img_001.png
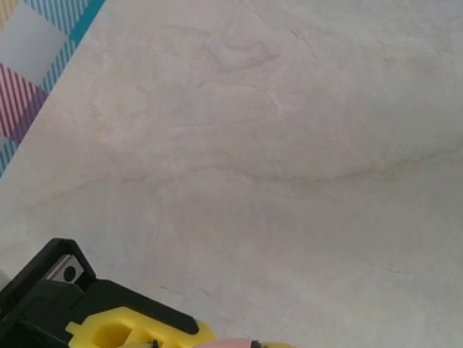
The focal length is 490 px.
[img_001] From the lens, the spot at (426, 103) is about 0.371m away.
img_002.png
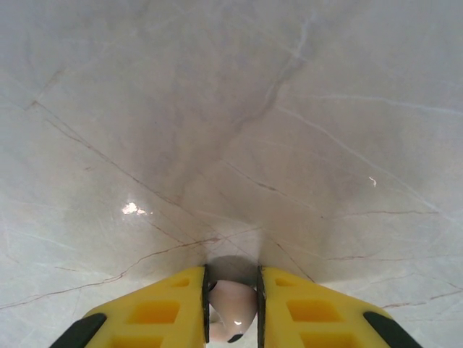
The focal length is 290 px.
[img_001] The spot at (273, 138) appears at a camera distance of 0.431m.
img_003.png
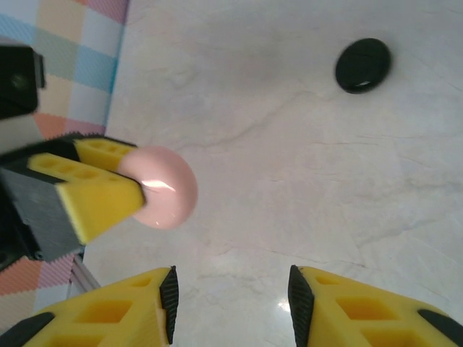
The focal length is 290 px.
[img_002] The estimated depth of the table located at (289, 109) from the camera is 0.065m.
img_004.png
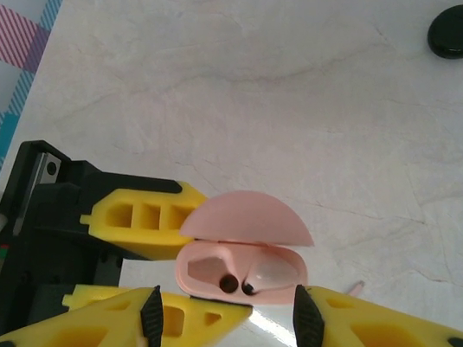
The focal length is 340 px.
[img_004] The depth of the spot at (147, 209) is 0.133m.
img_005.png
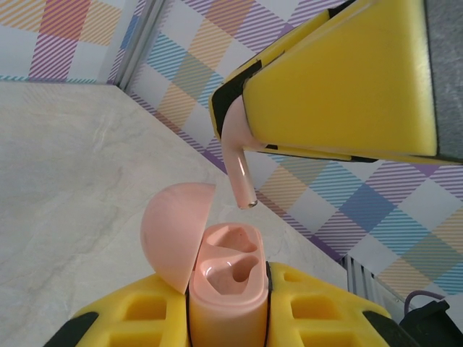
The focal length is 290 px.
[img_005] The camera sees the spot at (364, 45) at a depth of 0.055m.
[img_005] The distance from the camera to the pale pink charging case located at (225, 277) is 0.076m.
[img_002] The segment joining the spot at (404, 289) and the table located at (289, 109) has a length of 0.074m.
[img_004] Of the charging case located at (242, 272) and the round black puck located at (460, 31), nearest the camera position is the charging case.
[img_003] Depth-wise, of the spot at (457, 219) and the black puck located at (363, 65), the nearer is the spot at (457, 219).
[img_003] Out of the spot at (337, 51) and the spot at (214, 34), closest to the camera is the spot at (337, 51).
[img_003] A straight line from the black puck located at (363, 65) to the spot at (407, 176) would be 0.105m long.
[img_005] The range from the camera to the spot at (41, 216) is 0.316m.
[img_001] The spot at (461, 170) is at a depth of 0.340m.
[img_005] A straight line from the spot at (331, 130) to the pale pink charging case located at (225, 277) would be 0.046m long.
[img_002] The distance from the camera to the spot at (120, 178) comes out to 0.076m.
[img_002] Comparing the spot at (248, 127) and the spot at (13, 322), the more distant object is the spot at (13, 322).
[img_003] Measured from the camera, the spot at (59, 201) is 0.139m away.
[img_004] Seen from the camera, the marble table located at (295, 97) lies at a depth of 0.391m.
